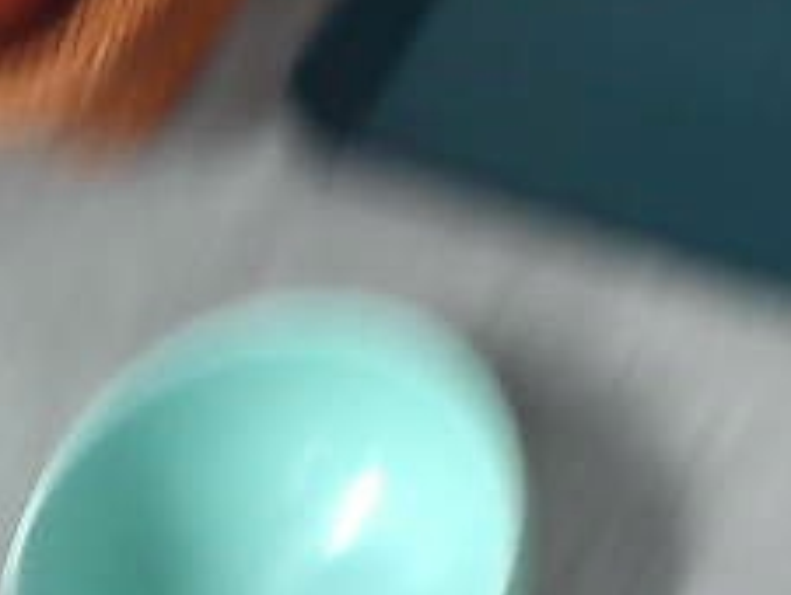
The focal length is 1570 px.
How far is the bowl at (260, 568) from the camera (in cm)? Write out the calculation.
Actual size ≈ 12.0 cm
Opposite edges: (1, 577), (526, 577)
Apparent size = 526 - 1 = 525 px
Distance from the camera = focal length × actual size / apparent size = 1570 × 12.0 / 525 = 35.9 cm
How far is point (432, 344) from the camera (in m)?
0.426
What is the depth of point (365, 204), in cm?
45.5
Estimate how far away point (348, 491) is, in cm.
40.2
